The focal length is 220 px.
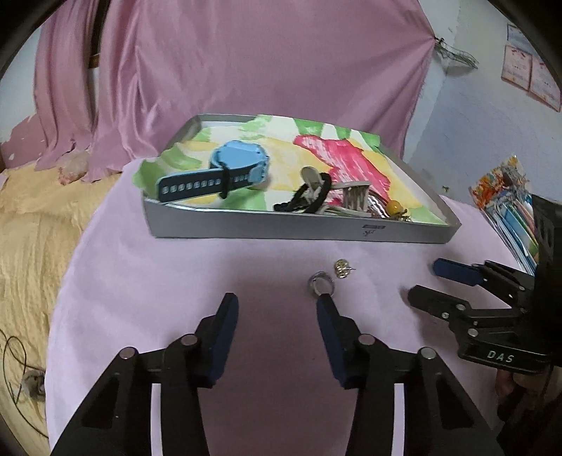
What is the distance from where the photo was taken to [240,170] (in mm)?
159

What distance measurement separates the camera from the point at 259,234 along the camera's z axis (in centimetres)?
16.4

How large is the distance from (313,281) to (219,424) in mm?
112

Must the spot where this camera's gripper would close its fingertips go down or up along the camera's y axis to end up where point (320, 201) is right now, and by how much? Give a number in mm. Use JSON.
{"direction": "up", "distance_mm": 66}

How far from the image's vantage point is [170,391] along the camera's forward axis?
49mm

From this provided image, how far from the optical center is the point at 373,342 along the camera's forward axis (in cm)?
7.2

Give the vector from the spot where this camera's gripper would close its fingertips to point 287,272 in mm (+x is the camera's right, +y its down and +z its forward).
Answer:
(7, -15, 24)

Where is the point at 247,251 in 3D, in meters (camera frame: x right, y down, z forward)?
(-0.022, 0.005, 0.160)

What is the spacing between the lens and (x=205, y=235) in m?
0.157

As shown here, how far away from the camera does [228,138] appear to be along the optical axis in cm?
28.9

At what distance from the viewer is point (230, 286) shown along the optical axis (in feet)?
0.452

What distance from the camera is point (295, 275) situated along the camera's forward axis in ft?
0.505

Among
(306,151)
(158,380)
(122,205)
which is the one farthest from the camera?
(306,151)

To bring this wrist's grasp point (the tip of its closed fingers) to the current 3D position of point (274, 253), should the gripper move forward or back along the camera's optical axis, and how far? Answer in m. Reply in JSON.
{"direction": "forward", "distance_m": 0.033}

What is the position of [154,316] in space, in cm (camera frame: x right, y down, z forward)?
(-7.5, 4.4, 11.1)

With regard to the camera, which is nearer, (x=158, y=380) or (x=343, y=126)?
(x=158, y=380)

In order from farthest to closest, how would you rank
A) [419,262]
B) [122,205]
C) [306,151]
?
[306,151], [419,262], [122,205]

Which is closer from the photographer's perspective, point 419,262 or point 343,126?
point 419,262

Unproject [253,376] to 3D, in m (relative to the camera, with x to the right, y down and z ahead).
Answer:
(-0.014, 0.072, 0.102)

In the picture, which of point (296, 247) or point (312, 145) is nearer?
point (296, 247)

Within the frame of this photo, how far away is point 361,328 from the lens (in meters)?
0.134

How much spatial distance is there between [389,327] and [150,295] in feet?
0.550

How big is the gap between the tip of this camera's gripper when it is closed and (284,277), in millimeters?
24

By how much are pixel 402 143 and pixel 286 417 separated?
1343mm

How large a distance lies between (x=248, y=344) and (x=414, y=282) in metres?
0.157

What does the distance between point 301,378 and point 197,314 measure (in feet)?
0.236

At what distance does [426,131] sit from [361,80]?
643 millimetres
